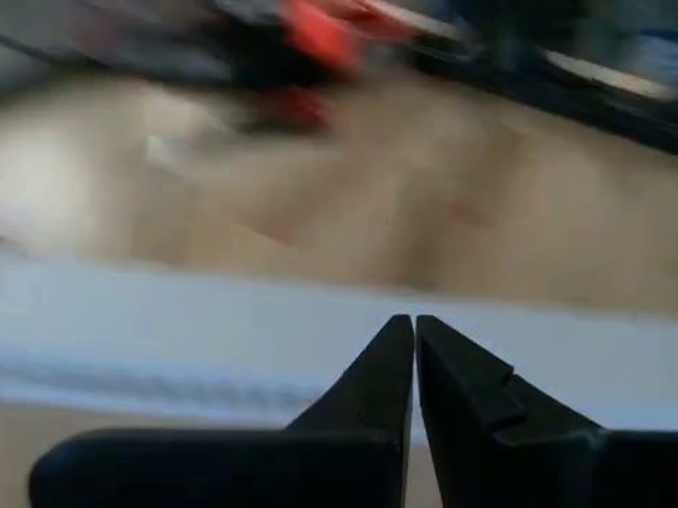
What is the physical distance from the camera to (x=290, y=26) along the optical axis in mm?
489

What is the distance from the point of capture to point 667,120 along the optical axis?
1.461ft

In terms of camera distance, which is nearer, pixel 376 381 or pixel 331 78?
pixel 376 381

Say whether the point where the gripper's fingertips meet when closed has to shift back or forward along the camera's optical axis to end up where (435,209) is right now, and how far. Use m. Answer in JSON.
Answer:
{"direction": "forward", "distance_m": 0.241}

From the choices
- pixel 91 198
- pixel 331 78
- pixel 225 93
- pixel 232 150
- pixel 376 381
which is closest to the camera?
pixel 376 381

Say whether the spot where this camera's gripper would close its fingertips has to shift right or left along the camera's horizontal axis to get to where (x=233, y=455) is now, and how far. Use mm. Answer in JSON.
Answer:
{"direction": "left", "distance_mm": 25}

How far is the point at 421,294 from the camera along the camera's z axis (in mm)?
287

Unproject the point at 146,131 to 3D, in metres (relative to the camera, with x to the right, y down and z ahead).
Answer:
(-0.161, -0.102, 0.394)

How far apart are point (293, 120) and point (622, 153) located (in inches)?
12.80

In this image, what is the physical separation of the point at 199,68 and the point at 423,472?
41.5 centimetres

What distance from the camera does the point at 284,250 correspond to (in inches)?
12.06

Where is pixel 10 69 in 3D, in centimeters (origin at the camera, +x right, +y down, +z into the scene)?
(-30.7, -17.3, 44.8)

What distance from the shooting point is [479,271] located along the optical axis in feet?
1.00

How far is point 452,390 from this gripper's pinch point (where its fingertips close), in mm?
36

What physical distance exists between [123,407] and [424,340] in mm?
179

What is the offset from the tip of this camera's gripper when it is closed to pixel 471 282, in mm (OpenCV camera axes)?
(70, -1, 188)

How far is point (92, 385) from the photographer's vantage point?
218 mm

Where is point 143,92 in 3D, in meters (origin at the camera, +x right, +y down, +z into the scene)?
(-0.182, -0.151, 0.440)

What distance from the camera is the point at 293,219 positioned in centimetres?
32.9

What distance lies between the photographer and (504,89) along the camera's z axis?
497mm

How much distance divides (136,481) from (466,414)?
4.6cm

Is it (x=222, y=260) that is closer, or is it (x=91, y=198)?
(x=222, y=260)

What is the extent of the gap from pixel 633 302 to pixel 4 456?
0.36 meters

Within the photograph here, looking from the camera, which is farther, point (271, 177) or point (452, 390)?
point (271, 177)

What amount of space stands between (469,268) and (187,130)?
0.26m

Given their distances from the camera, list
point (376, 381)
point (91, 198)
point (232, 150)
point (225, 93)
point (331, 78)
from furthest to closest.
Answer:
point (331, 78)
point (225, 93)
point (232, 150)
point (91, 198)
point (376, 381)

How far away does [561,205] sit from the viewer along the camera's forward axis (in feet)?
1.20
